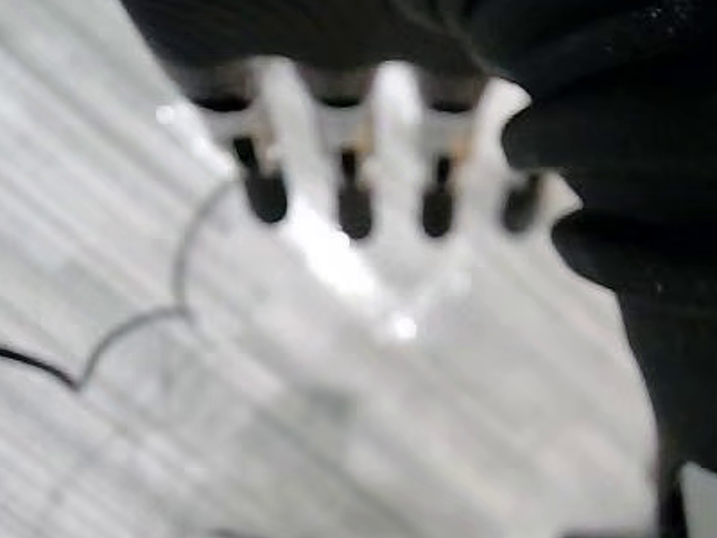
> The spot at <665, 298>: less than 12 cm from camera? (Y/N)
Y
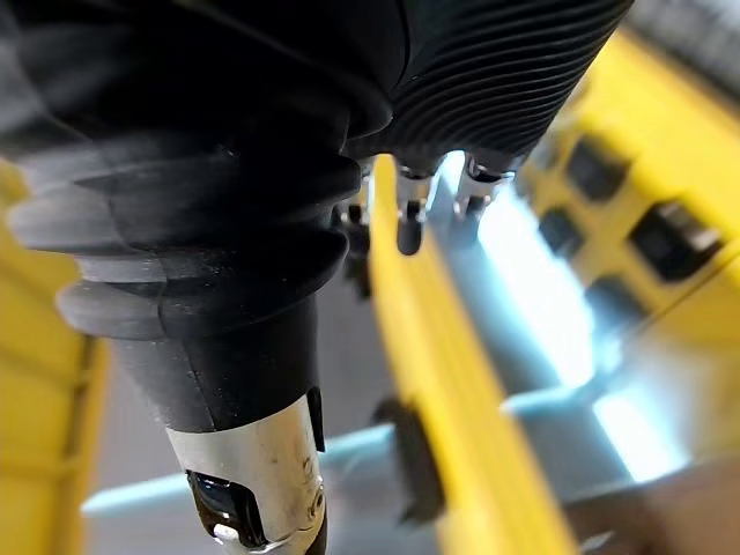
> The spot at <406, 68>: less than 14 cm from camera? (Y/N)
Y
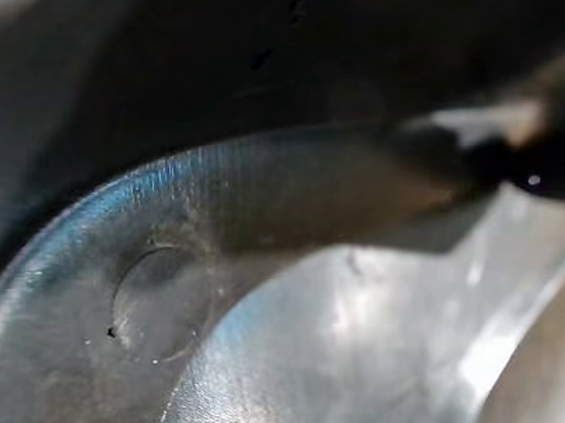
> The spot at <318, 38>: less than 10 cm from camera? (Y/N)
Y
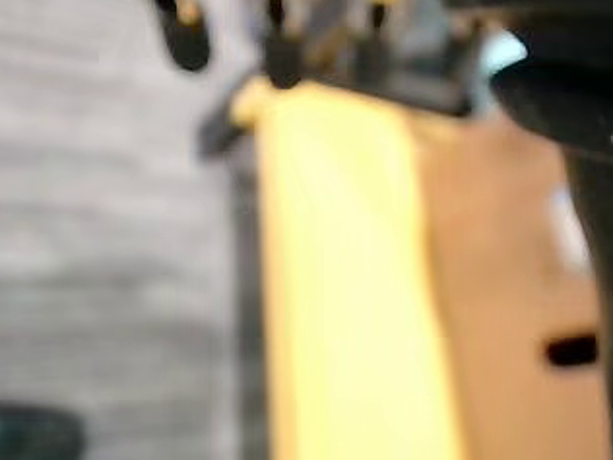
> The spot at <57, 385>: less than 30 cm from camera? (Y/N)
N
